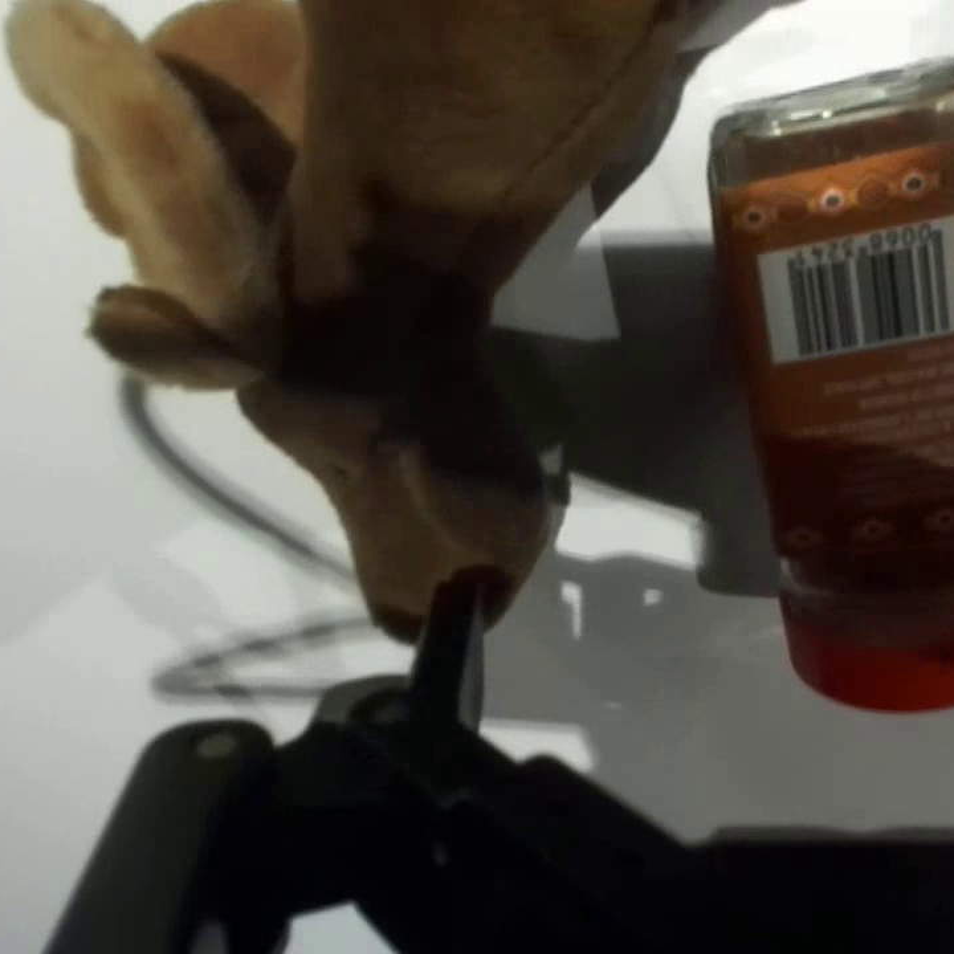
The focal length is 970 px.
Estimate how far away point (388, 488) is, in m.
0.168
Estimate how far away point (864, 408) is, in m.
0.155
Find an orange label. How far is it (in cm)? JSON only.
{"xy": [883, 346], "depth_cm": 15.1}
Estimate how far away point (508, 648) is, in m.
0.239
